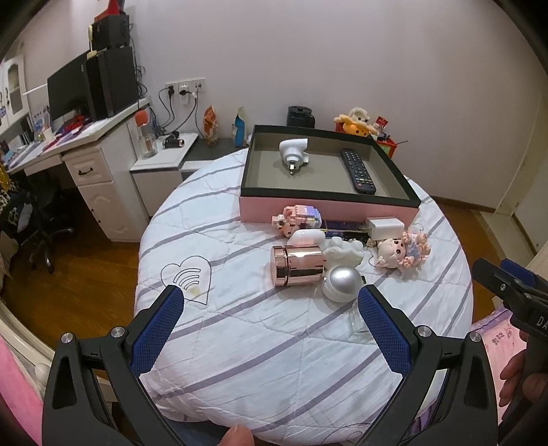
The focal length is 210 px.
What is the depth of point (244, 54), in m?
0.849
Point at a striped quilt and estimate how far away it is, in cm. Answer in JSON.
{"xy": [257, 343], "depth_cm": 18.9}
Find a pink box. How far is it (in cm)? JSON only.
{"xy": [325, 207], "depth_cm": 28.3}
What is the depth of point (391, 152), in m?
1.009
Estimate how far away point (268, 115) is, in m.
1.119
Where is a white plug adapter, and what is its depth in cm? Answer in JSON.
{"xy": [294, 152], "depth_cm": 37.4}
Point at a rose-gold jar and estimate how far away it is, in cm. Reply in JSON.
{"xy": [298, 266], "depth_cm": 21.9}
